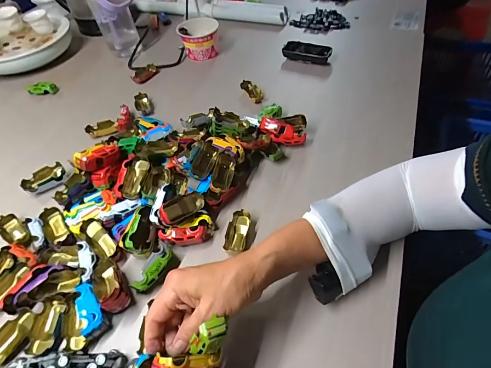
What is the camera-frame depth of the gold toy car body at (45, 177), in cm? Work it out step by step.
Edge pixels: (22, 188), (65, 169)
True span across the view ≈ 7.8 cm
Span in pixels = √((65 − 22)² + (188 − 169)²) = 47 px
Focal length ≈ 320 px
Distance from the camera = focal length × true span ÷ span in pixels = 320 × 7.8 ÷ 47 = 53.1 cm
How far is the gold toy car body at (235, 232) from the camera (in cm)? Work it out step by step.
Edge pixels: (242, 209), (233, 254)
True span across the view ≈ 6.4 cm
Span in pixels = √((242 − 233)² + (254 − 209)²) = 46 px
Distance from the camera = focal length × true span ÷ span in pixels = 320 × 6.4 ÷ 46 = 44.5 cm
